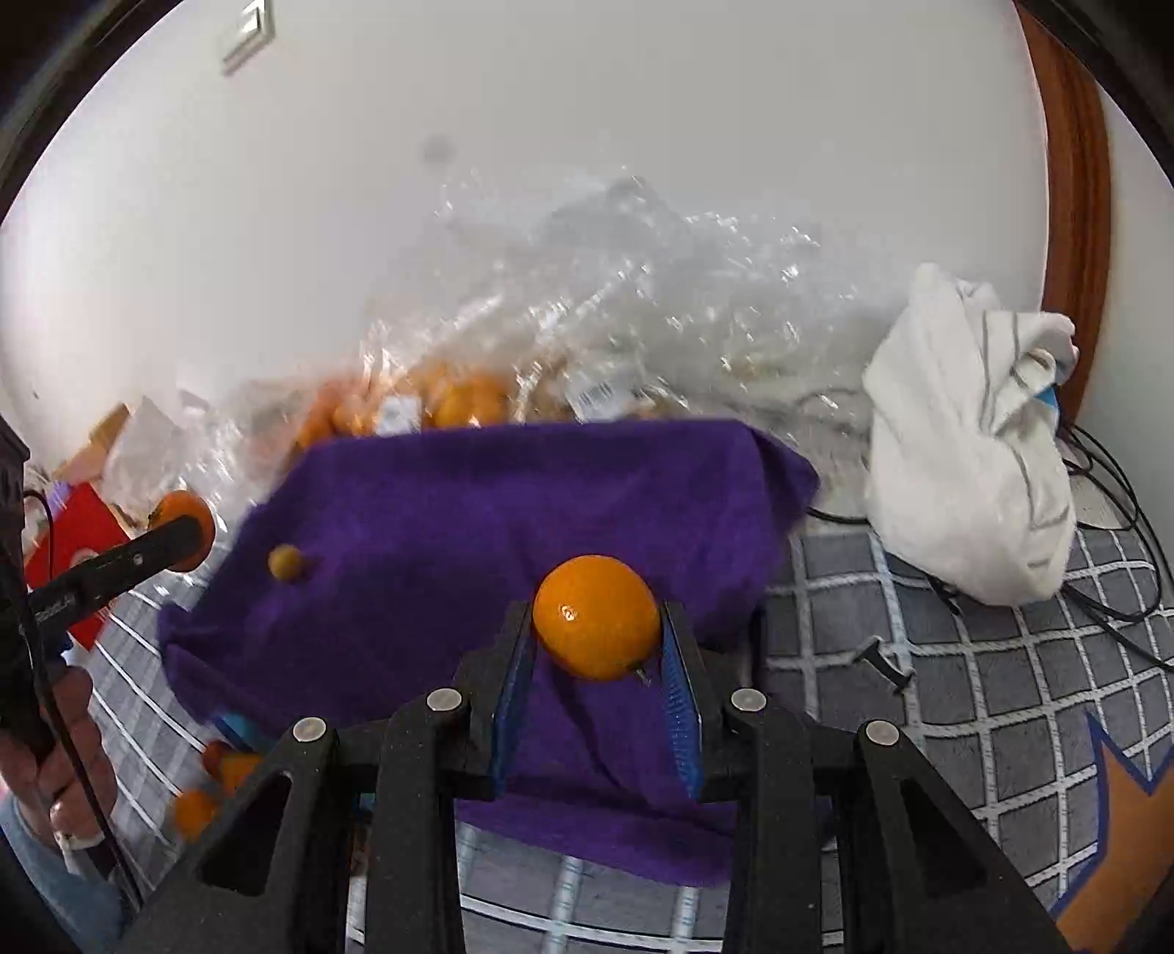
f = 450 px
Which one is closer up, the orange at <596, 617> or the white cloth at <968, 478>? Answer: The orange.
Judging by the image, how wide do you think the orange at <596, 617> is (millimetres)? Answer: About 29 millimetres.
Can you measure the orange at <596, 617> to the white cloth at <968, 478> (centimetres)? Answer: About 16.5 centimetres.
